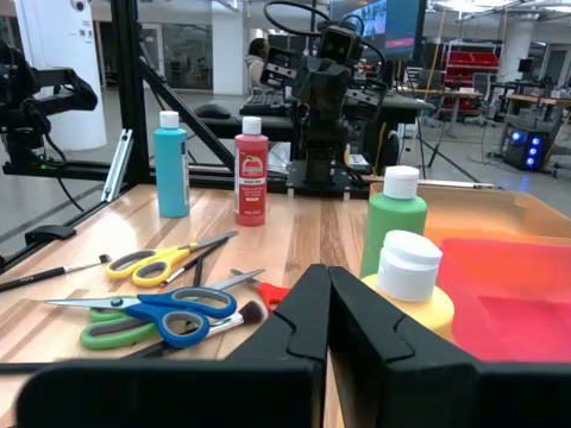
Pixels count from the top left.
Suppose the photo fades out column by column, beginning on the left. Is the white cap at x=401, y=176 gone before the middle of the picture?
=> no
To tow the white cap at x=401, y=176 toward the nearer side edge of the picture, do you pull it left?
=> no
